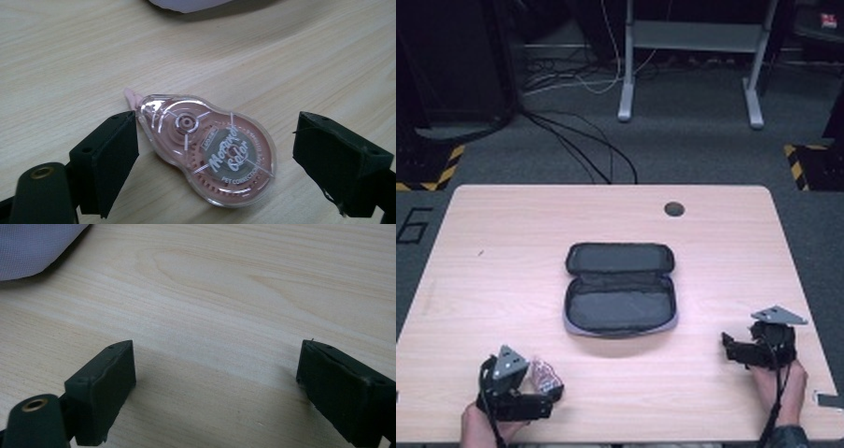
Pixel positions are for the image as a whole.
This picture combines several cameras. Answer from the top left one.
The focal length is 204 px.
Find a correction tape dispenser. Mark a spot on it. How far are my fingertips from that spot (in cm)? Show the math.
Where the fingertips would meet: at (215, 125), depth ≈ 11.4 cm
Correction tape dispenser: at (210, 151), depth ≈ 10.9 cm
Forward = object depth - fingertip depth = 10.9 - 11.4 = -0.5 cm
Right of the fingertips ≈ -0.3 cm
Down from the fingertips ≈ 1.4 cm
Distance = √(forward² + right² + down²) = √((-0.5)² + (-0.3)² + 1.4²) = 1.5 cm
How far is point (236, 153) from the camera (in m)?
0.110
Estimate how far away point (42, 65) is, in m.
0.129
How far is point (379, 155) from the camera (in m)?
0.060
